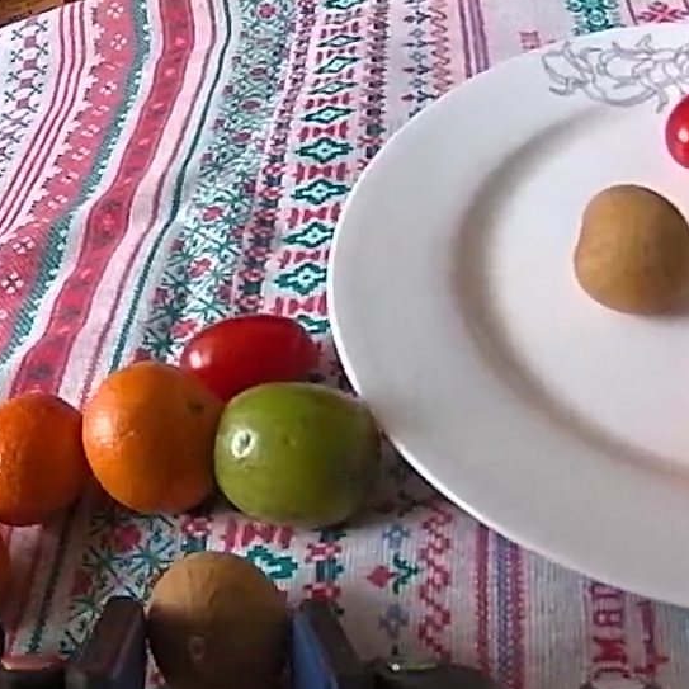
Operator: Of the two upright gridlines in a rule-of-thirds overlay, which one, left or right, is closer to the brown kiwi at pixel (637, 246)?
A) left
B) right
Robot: B
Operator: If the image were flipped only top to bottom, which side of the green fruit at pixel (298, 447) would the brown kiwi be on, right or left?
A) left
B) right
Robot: B
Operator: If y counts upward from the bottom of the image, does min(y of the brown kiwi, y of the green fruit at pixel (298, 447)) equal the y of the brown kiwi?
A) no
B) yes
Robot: A
